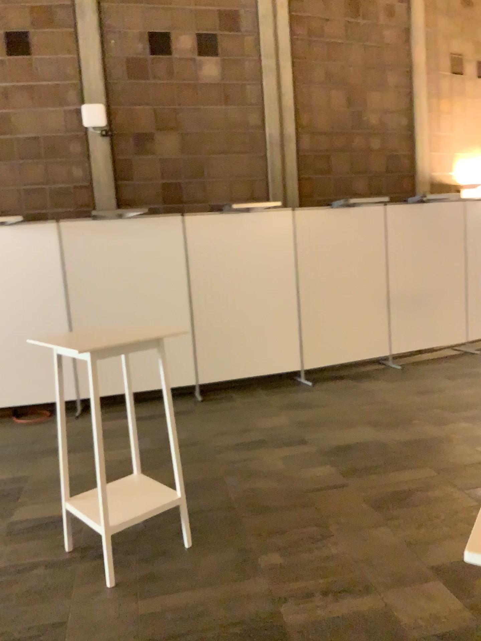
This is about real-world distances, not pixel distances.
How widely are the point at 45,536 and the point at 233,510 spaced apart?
1079 millimetres

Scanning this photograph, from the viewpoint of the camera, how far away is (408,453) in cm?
389

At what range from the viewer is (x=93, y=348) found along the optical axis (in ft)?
8.71

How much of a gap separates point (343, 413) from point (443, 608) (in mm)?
2632

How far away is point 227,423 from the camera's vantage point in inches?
191

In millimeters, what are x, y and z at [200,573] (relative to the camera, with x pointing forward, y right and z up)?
(2629, -190, -1270)

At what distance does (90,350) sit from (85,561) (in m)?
1.11

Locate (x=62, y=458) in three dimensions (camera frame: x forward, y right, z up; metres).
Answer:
(2.84, -0.93, -0.76)

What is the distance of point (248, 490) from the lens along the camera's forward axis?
11.4 ft

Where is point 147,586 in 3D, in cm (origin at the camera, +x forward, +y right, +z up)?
(256, -43, -129)

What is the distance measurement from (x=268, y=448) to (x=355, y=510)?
3.74 ft

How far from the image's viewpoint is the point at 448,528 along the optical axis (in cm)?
285

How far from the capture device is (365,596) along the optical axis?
239cm

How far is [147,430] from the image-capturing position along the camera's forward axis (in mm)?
4688

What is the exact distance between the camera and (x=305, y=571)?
102 inches

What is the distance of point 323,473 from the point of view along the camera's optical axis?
3.65 meters
